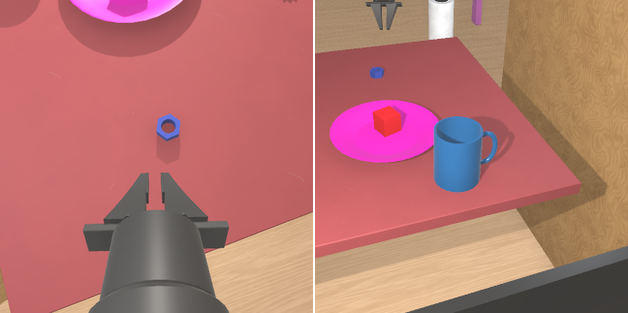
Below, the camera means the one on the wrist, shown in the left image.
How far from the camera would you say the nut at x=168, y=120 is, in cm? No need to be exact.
about 29 centimetres
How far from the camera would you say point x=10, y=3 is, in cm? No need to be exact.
about 34 centimetres
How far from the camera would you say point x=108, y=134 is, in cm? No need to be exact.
about 30 centimetres
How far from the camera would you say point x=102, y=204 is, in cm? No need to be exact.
about 29 centimetres
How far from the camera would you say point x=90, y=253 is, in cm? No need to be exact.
about 28 centimetres
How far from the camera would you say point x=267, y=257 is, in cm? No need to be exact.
about 83 centimetres
